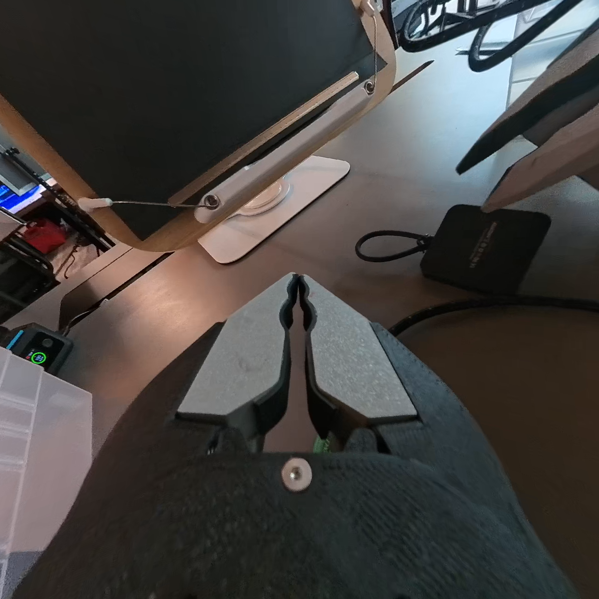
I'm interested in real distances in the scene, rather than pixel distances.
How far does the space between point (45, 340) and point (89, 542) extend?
0.357m

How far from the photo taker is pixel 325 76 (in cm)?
23.3

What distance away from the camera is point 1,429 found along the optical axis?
161mm

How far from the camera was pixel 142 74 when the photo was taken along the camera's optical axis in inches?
7.42

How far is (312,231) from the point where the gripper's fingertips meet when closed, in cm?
15.2

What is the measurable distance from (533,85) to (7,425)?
40.3 cm

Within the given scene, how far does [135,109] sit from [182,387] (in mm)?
223

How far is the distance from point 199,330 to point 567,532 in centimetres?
26.9

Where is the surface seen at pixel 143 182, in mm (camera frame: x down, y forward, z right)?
(-90, 194, -120)

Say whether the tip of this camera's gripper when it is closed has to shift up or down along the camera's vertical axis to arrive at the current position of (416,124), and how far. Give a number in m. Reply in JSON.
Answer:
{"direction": "up", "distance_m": 0.231}

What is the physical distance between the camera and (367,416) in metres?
0.064

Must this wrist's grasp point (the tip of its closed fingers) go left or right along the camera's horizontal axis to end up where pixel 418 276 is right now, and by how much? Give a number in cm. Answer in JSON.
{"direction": "right", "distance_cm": 9.7}

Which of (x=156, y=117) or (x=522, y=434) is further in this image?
(x=156, y=117)

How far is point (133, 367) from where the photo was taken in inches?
10.11

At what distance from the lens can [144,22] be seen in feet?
0.616

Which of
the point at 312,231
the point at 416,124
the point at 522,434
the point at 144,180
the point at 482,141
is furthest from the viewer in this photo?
the point at 416,124

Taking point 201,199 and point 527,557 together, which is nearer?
point 527,557

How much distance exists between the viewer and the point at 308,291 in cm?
11.5

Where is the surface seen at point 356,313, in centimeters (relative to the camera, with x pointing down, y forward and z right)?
(0.6, 10.0, 2.2)

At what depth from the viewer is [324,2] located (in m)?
0.227

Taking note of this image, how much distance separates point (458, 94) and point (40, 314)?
0.736 meters

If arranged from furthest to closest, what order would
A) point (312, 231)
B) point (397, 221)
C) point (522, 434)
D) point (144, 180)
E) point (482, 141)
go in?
1. point (312, 231)
2. point (397, 221)
3. point (144, 180)
4. point (482, 141)
5. point (522, 434)

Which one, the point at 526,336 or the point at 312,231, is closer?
the point at 526,336

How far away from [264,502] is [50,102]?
270 mm

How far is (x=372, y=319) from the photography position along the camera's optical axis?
19.5 centimetres

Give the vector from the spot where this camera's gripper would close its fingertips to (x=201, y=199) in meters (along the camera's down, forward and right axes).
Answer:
(-0.065, 0.050, -0.078)

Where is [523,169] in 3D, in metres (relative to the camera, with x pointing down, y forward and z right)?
(-0.071, 0.137, 0.122)
